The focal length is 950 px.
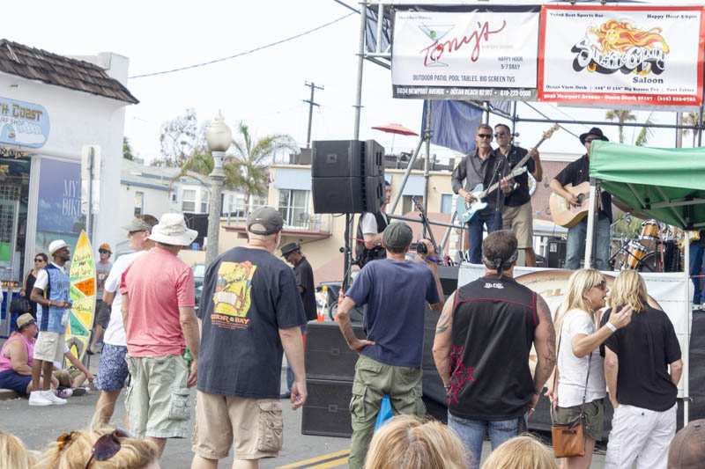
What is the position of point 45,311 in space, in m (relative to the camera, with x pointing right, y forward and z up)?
(-3.38, 10.46, -0.84)

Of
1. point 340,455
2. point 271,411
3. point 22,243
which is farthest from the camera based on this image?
point 22,243

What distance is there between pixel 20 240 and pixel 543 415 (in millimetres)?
10348

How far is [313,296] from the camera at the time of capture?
11211 mm

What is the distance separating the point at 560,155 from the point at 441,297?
43.6 meters

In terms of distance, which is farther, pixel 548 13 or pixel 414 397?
pixel 548 13

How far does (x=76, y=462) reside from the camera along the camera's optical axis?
8.80 feet

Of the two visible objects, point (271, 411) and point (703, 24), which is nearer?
point (271, 411)

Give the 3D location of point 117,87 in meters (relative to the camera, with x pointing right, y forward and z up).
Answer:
(-4.32, 17.48, 2.71)

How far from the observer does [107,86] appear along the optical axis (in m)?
17.2

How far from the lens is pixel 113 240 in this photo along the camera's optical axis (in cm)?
1839

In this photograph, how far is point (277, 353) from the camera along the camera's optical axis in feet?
18.7

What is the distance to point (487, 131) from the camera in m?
11.1

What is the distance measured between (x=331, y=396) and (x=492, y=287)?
3592 mm

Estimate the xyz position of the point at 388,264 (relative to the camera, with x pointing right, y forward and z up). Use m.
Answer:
(0.24, 6.39, -0.20)

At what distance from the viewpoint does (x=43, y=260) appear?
511 inches

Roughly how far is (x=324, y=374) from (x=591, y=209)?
2.82m

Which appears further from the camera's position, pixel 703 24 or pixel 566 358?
pixel 703 24

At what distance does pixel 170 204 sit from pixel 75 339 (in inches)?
1869

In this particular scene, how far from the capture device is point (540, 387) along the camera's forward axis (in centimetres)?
553

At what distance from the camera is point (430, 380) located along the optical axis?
9242 millimetres

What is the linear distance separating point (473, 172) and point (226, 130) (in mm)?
4613

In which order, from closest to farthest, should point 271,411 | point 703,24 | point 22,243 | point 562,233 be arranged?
point 271,411
point 703,24
point 22,243
point 562,233
